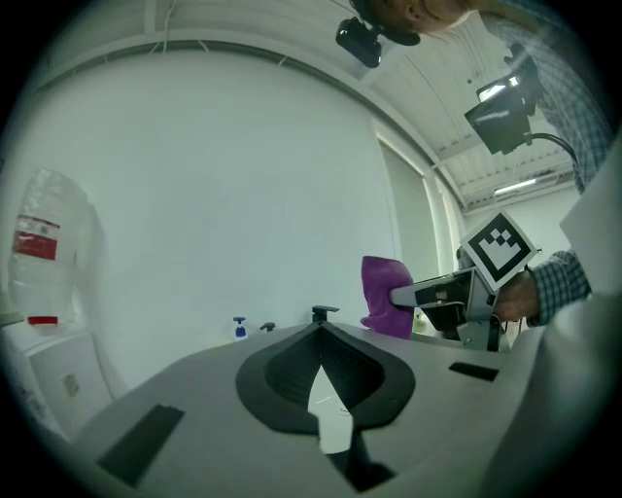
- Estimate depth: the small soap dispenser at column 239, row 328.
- 41.0 cm
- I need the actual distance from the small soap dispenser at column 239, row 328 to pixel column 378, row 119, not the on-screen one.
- 213.4 cm
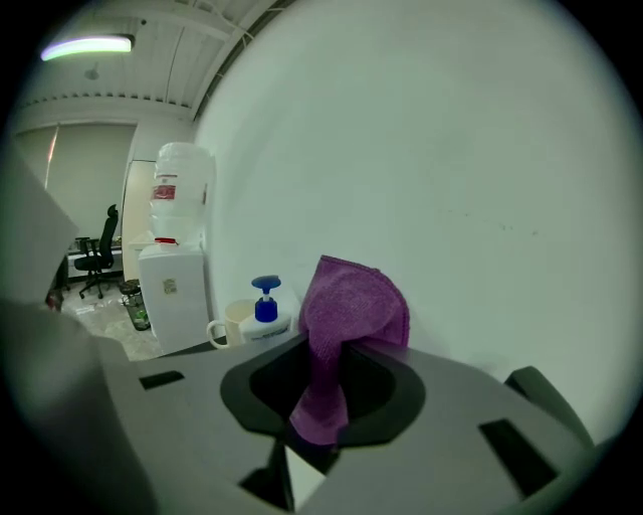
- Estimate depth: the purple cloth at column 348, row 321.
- 8.2 cm
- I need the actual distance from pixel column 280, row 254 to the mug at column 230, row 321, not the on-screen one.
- 13.4 cm
